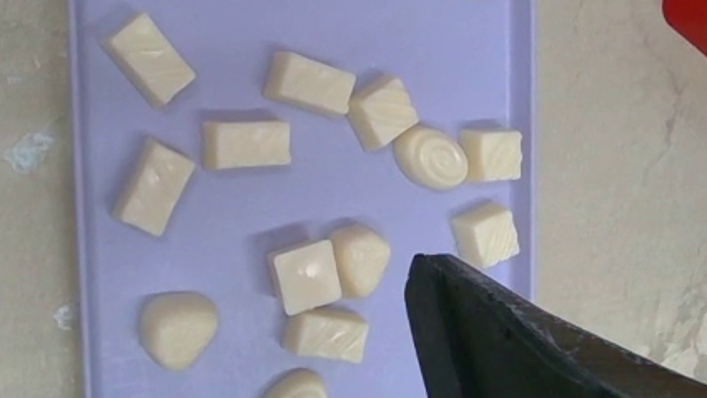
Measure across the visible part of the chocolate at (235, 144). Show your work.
Real size: about 3.6 cm
Endpoints: (205, 146), (290, 143)
Size in pixels = sqrt((290 - 205)^2 + (146 - 143)^2) = 85 px
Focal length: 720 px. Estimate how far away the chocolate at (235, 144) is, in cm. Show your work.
Depth = focal length * real size / size in pixels = 720 * 3.6 / 85 = 30.5 cm
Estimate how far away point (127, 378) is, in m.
0.30
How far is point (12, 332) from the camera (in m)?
0.28
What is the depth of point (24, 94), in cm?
27.7
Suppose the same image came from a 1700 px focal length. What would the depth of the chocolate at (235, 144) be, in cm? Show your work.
Depth = focal length * real size / size in pixels = 1700 * 3.6 / 85 = 72.0 cm
